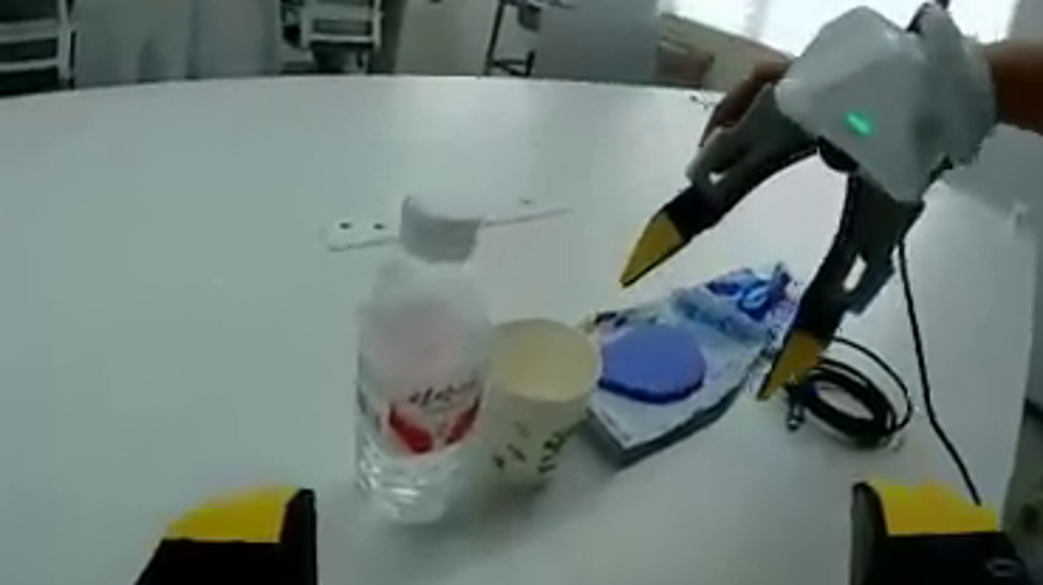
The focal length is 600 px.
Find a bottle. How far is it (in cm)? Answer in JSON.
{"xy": [428, 334], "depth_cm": 23.1}
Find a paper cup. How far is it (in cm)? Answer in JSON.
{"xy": [546, 363], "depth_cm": 31.4}
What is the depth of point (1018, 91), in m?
0.26
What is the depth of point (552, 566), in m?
0.28
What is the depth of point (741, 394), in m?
0.46
